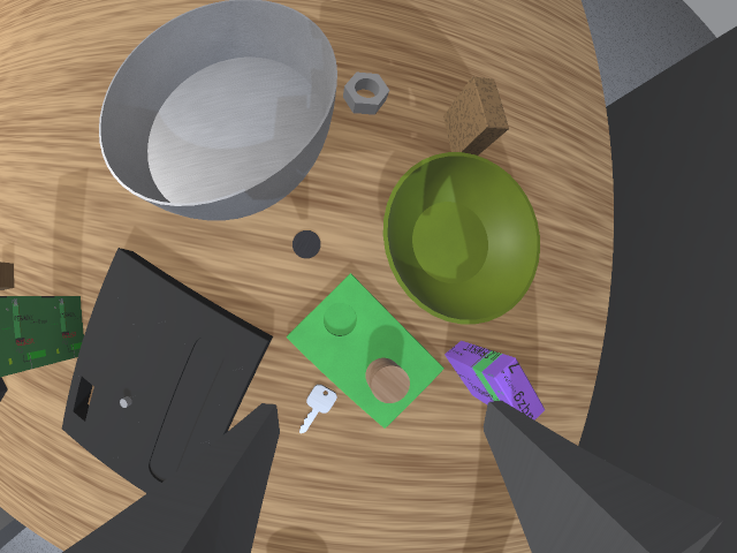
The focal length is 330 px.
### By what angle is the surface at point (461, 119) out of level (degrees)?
90

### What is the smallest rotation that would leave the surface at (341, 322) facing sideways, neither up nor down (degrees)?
90

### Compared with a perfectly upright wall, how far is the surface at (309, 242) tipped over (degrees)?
90

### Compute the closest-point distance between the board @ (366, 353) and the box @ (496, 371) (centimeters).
0.8

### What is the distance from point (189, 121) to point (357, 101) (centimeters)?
14.3

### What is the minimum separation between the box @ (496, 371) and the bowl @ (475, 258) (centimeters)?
1.7

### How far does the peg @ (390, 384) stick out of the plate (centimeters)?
2.8

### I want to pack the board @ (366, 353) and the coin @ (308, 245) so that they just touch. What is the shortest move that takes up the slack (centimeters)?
2.7

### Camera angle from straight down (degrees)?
9

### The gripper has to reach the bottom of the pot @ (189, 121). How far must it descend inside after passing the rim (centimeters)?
6.7

